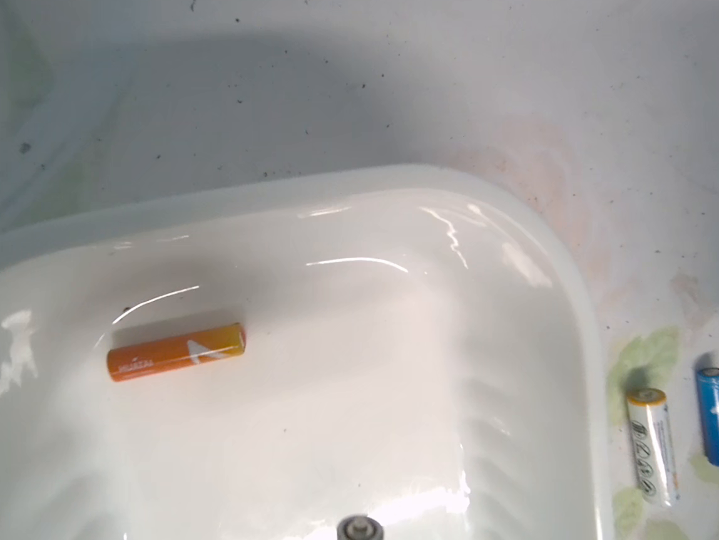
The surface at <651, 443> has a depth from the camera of 169 mm.
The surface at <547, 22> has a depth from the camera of 159 mm.
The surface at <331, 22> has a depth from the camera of 146 mm.
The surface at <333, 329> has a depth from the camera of 149 mm.
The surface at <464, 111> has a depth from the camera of 155 mm.
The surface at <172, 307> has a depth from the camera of 140 mm.
